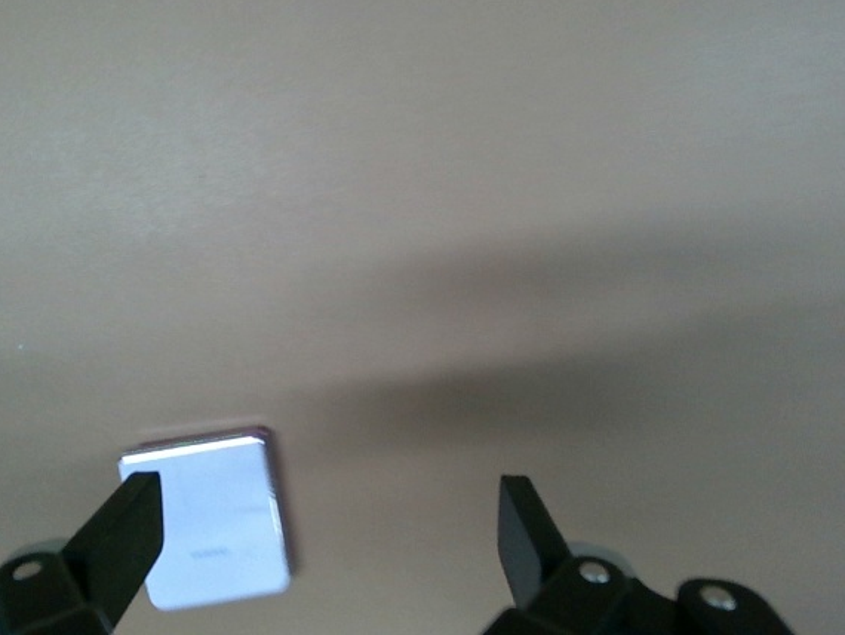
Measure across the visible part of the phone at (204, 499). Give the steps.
Real size ~ 8.8 cm
Endpoints: (193, 436), (223, 602)
Apparent size = sqrt((223 - 193)**2 + (602 - 436)**2) = 169 px
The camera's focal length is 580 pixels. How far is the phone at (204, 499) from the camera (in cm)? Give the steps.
Depth = focal length * real size / apparent size = 580 * 8.8 / 169 = 30.2 cm
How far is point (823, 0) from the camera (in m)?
0.274
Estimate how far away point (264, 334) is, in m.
0.297
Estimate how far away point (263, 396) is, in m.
0.302
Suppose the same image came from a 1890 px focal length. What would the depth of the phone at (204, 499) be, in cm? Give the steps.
Depth = focal length * real size / apparent size = 1890 * 8.8 / 169 = 98.4 cm
